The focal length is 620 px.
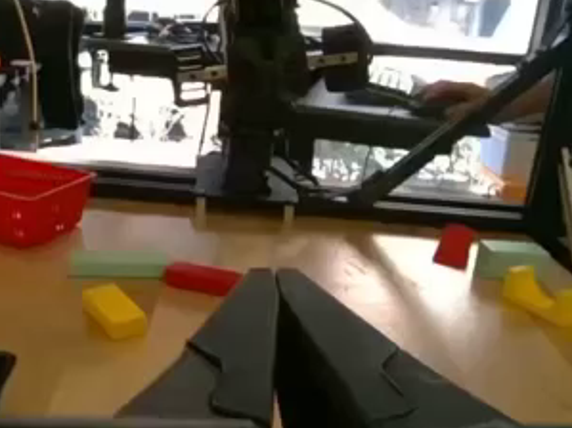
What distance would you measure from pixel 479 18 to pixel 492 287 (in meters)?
3.277

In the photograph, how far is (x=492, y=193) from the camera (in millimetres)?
1008

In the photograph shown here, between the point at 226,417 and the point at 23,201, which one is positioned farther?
the point at 23,201

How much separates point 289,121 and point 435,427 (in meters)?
0.700

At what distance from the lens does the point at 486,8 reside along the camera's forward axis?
356.7 centimetres

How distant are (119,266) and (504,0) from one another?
11.518 ft

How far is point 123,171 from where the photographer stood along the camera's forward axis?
826 millimetres

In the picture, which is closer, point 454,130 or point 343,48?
point 343,48

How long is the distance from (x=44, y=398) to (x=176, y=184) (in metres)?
0.447

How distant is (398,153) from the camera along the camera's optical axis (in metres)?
1.213

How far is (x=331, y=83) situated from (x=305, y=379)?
562 millimetres

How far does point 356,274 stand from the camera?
2.106 feet

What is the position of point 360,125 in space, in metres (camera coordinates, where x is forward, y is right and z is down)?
(1.174, 0.135, -0.167)

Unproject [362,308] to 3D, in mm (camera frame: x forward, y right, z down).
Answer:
(574, 66, 85)

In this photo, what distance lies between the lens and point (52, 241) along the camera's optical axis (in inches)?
24.54

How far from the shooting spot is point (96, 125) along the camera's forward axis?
9.949 ft

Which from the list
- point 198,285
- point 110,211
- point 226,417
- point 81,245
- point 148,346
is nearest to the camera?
point 226,417

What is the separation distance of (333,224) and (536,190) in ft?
0.839

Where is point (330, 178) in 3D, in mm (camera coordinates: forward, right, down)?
(904, 60, -52)

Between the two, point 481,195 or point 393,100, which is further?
point 393,100

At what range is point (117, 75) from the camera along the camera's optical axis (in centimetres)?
129.1

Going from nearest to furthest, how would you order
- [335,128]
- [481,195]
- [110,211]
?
[110,211], [481,195], [335,128]

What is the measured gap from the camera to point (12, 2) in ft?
8.879
